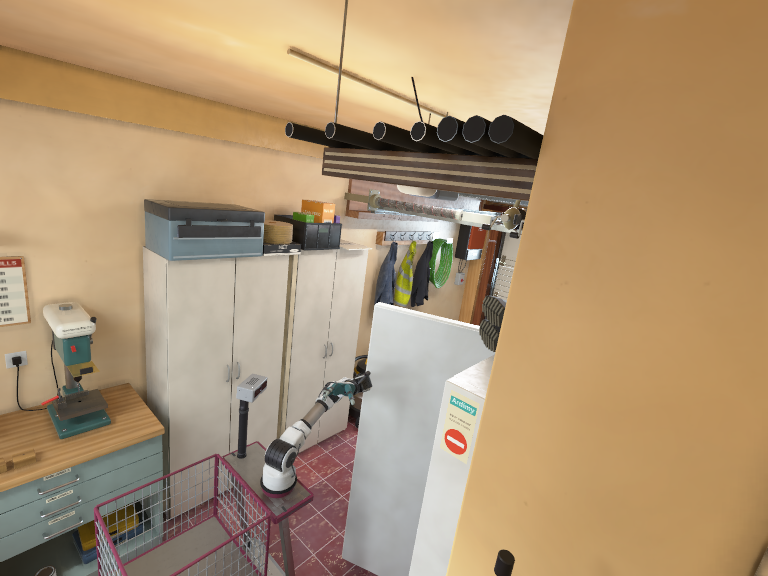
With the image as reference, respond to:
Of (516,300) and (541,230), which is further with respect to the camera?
(516,300)

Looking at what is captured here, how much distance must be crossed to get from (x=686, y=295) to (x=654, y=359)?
0.249 ft

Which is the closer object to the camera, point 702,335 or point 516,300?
point 702,335

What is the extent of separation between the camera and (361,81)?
4.702ft

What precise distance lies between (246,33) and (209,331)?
1.774m

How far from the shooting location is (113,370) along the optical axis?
2.409 m

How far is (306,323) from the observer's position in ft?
9.813

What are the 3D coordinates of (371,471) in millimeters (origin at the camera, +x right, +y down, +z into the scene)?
(-72, 1056, 2199)

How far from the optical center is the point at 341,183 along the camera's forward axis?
11.109 ft

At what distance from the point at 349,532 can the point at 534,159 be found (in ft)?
8.198

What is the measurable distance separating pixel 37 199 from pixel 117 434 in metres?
1.274

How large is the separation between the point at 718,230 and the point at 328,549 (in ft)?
9.432

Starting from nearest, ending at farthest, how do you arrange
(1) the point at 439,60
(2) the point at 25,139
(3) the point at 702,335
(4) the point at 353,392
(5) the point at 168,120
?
1. (3) the point at 702,335
2. (1) the point at 439,60
3. (4) the point at 353,392
4. (2) the point at 25,139
5. (5) the point at 168,120

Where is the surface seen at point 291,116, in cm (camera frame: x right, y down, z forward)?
(-63.1, -117.0, 260.8)

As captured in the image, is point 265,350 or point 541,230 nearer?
point 541,230

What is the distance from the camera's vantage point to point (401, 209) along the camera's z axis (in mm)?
2994

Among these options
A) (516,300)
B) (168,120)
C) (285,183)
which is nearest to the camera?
(516,300)

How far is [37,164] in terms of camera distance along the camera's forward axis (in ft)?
6.243

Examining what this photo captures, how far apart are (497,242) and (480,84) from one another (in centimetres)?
423.0

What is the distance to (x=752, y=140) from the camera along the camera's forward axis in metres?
0.349

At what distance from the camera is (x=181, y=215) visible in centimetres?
206.4

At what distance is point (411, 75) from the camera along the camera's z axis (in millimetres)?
1320

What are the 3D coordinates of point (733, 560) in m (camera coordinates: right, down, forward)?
(0.357, 0.278, 0.390)
